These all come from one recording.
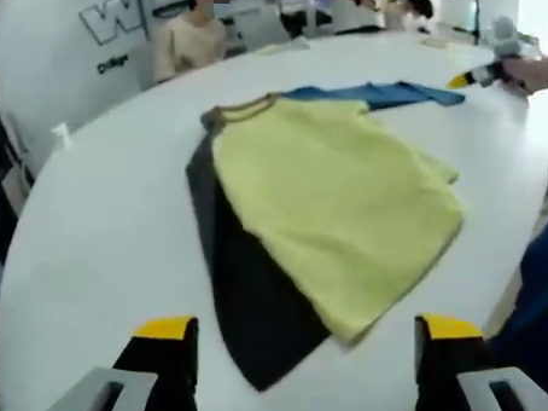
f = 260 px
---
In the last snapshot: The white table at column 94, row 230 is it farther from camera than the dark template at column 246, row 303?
yes

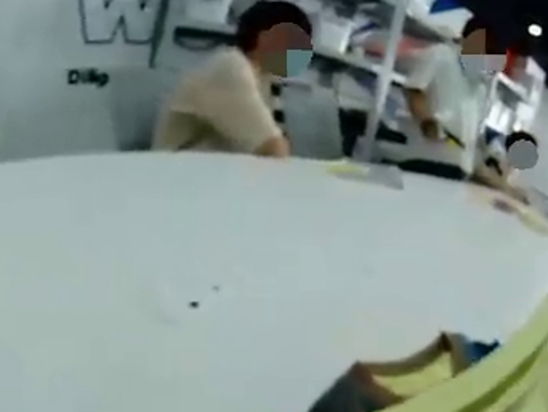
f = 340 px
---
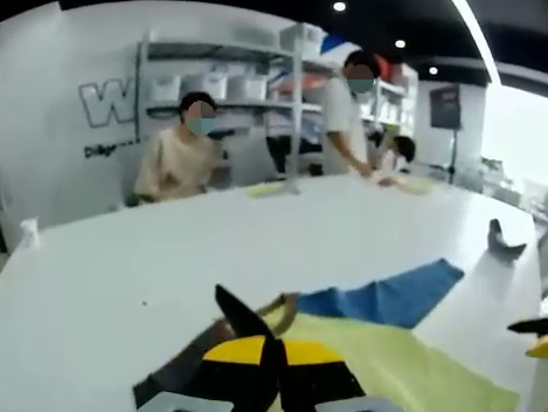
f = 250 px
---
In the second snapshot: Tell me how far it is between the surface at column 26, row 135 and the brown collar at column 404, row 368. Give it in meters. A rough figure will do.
2.54

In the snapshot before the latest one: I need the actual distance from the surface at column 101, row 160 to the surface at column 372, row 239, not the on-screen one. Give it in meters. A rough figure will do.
0.59

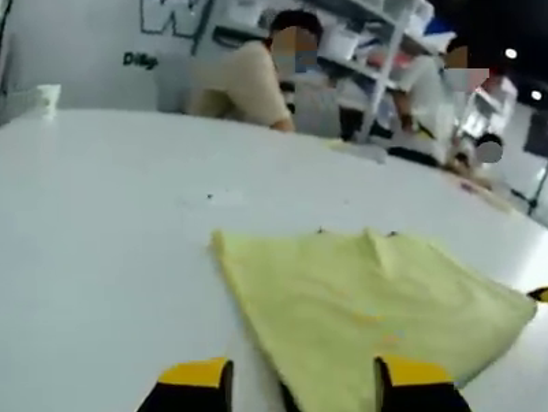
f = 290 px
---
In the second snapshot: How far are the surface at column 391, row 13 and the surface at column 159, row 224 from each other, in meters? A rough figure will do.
2.70

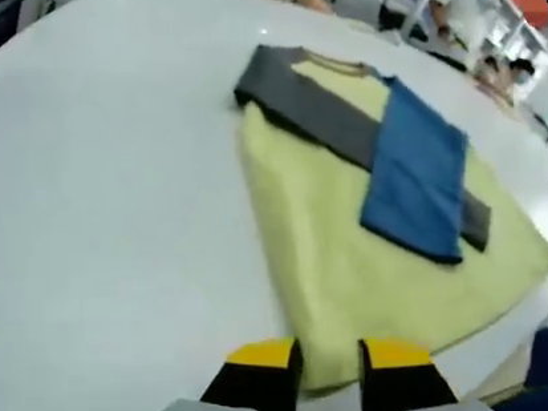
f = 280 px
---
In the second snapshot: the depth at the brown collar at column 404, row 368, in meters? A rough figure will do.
0.26

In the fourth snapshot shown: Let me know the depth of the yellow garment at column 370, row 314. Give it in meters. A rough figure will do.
0.22

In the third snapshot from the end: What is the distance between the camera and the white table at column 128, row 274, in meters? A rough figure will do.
0.47

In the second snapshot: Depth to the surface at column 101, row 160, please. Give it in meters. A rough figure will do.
0.70

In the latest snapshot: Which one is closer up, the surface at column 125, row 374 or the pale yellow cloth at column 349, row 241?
surface at column 125, row 374

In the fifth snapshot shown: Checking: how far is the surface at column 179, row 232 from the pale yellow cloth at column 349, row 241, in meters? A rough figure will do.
0.10

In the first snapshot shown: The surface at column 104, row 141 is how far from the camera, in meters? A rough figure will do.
0.60

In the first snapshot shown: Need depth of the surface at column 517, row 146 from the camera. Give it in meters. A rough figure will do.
0.29

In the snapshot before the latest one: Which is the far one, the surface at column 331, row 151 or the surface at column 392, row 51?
surface at column 392, row 51

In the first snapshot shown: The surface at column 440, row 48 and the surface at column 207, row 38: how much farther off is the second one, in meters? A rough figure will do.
0.38

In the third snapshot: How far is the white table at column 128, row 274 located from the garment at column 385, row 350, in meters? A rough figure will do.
0.52

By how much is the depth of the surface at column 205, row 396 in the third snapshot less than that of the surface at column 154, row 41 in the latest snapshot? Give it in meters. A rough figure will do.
0.28

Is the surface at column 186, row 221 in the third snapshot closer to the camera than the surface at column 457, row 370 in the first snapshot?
no

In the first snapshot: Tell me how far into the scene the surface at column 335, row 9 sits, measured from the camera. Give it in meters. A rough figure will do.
1.28

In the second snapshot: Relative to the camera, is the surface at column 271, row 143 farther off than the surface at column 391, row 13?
no

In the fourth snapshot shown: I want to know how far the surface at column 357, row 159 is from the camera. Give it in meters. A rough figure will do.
0.91

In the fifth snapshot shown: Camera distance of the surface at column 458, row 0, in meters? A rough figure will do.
1.13

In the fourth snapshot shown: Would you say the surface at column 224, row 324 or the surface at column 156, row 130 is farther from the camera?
surface at column 156, row 130

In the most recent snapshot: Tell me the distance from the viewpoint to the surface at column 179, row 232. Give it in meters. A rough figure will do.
0.15

